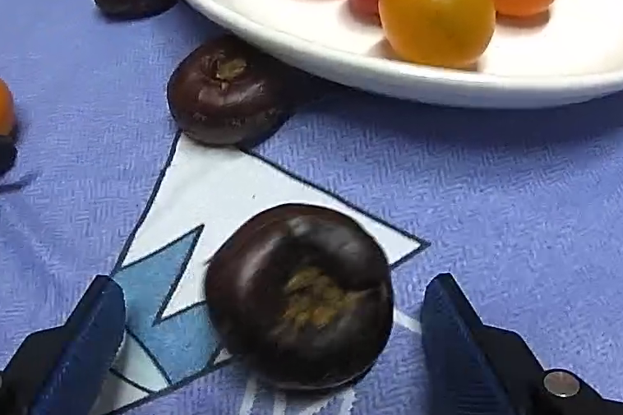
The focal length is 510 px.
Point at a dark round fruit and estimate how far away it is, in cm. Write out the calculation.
Location: (297, 287)
Opposite edges: (247, 364), (361, 227)
Span in pixels = √((361 − 247)² + (364 − 227)²) = 178 px
Physical span ≈ 3.9 cm
Depth = focal length × physical span ÷ span in pixels = 510 × 3.9 ÷ 178 = 11.2 cm
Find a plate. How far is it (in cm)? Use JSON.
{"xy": [608, 34], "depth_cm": 17.0}
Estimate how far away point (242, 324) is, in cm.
10.3
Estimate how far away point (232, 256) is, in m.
0.11
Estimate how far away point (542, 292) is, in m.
0.12
